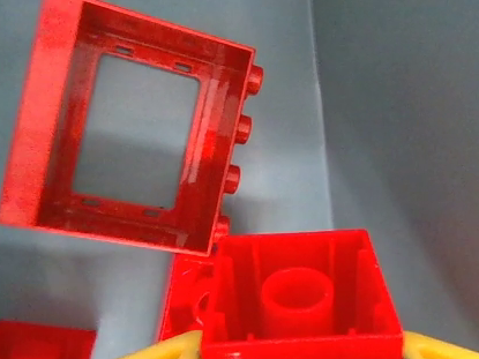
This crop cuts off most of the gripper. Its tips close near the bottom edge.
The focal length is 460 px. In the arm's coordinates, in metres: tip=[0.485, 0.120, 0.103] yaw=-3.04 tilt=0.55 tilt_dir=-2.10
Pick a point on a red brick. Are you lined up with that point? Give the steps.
Red brick: pixel (301, 309)
Spot straight below the gripper: (300, 355)
Gap right in the image ≈ -0.004 m
Gap up in the image ≈ 0.012 m
Image right, in the arm's axes = (cos(yaw), sin(yaw)) = (cos(-3.04), sin(-3.04)) = (-0.995, -0.101)
Image up, in the arm's axes = (-sin(yaw), cos(yaw)) = (0.101, -0.995)
Move = gap right · image right + gap up · image up = -0.004 · (-0.995, -0.101) + 0.012 · (0.101, -0.995) = (0.005, -0.012) m
Target = tip + move = (0.485, 0.120) + (0.005, -0.012) = (0.490, 0.108) m
Distance to move = √(0.005² + (-0.012)²) = 0.013 m
Lined up (within 0.02 m)? 0.013 < 0.02, so yes
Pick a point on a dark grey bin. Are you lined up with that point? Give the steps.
Dark grey bin: pixel (449, 79)
Spot straight below the gripper: (300, 355)
Gap right in the image ≈ 0.040 m
Gap up in the image ≈ 0.059 m
Image right, in the arm's axes = (cos(yaw), sin(yaw)) = (cos(-3.04), sin(-3.04)) = (-0.995, -0.101)
Image up, in the arm's axes = (-sin(yaw), cos(yaw)) = (0.101, -0.995)
Move = gap right · image right + gap up · image up = 0.040 · (-0.995, -0.101) + 0.059 · (0.101, -0.995) = (-0.034, -0.063) m
Target = tip + move = (0.485, 0.120) + (-0.034, -0.063) = (0.451, 0.057) m
Distance to move = √((-0.034)² + (-0.063)²) = 0.072 m
Lined up (within 0.02 m)? 0.072 ≥ 0.02, so no
